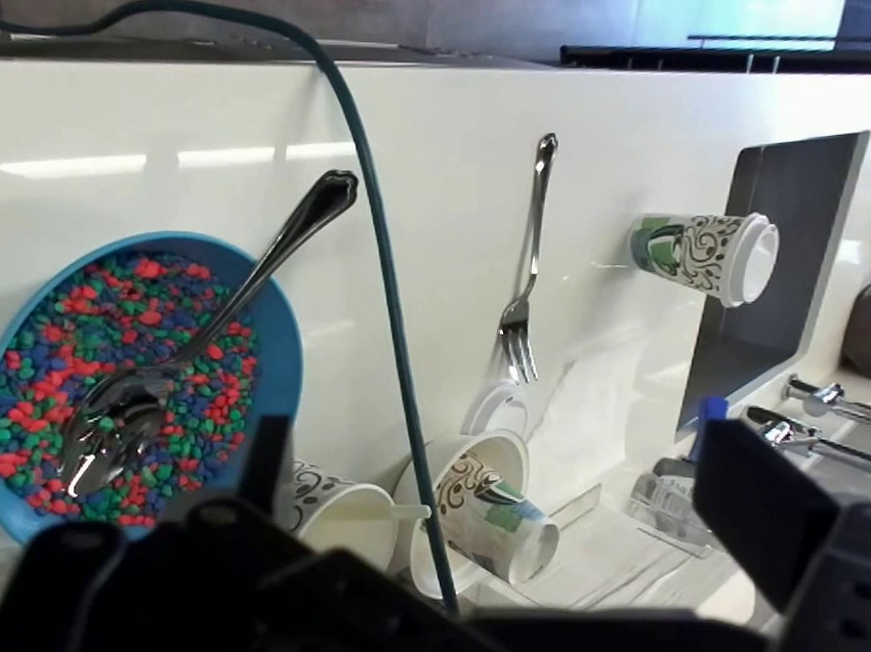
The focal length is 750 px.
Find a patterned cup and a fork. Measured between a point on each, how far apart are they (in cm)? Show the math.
Patterned cup: pixel (708, 252), depth ≈ 72.3 cm
Fork: pixel (512, 329), depth ≈ 68.7 cm
Gap in the image plane ≈ 21.0 cm
Depth gap = 72.3 - 68.7 = 3.6 cm
Total distance = sqrt(gap in the image plane^2 + depth gap^2) = sqrt(21.0^2 + 3.6^2) = 21.3 cm
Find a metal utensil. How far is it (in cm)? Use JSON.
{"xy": [116, 421], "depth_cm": 38.8}
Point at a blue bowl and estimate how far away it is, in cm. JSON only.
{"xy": [203, 244], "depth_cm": 36.0}
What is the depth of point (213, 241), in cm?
35.8
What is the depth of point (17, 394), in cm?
34.1
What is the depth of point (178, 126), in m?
0.401
